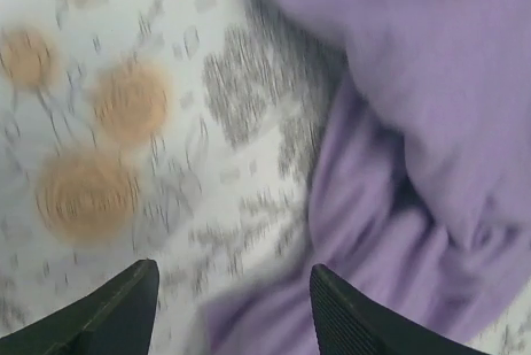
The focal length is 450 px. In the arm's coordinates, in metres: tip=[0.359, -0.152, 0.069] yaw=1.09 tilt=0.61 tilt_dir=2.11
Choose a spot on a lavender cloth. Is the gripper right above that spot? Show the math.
Lavender cloth: at (468, 176)
Going straight down, the gripper lands at: (188, 216)
Error right in the picture ≈ 0.105 m
Error up in the picture ≈ 0.021 m
Picture right, in the arm's axes = (cos(yaw), sin(yaw)) = (cos(1.09), sin(1.09)) = (0.462, 0.887)
Picture up, in the arm's axes = (-sin(yaw), cos(yaw)) = (-0.887, 0.462)
Move = error right · picture right + error up · picture up = 0.105 · (0.462, 0.887) + 0.021 · (-0.887, 0.462) = (0.030, 0.103) m
New position = tip + move = (0.359, -0.152) + (0.030, 0.103) = (0.389, -0.049) m
Distance to move = √(0.030² + 0.103²) = 0.107 m
Lined up (within 0.02 m)? 0.107 ≥ 0.02, so no
